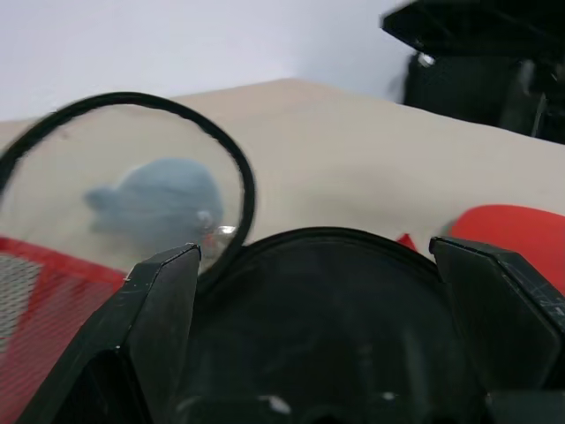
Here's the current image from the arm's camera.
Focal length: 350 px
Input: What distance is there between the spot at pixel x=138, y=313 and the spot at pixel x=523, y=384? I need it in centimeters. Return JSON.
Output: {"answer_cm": 7.4}
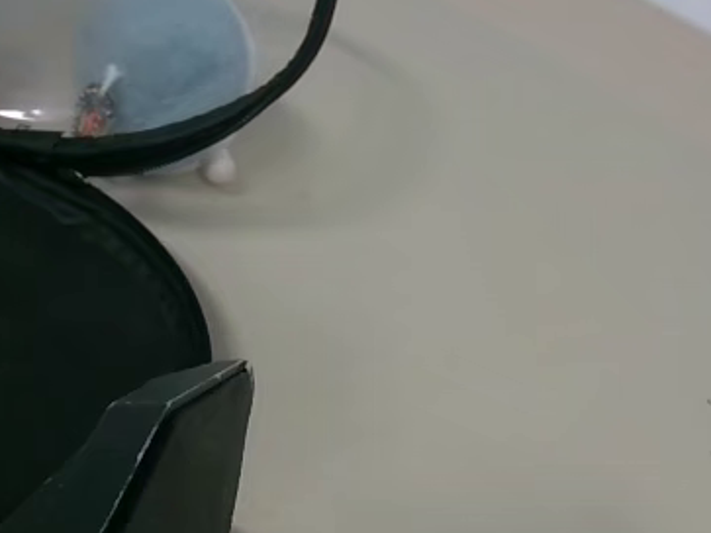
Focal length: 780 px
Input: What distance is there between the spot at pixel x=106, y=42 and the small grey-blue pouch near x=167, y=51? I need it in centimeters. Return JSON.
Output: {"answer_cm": 2.4}
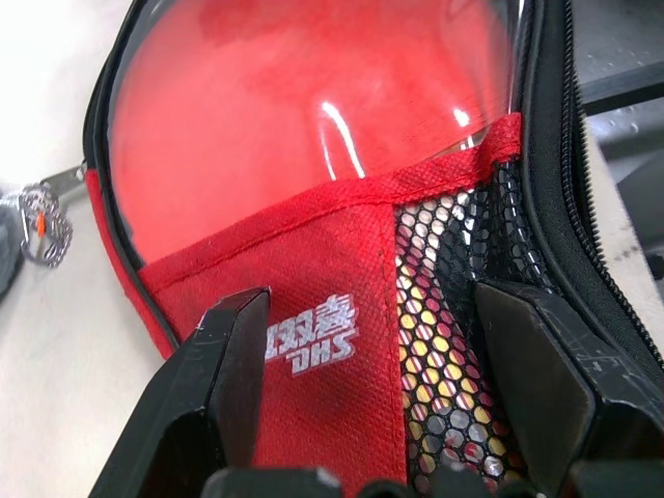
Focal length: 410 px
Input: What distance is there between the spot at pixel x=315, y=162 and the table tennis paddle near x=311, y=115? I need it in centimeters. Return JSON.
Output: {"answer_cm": 1.7}
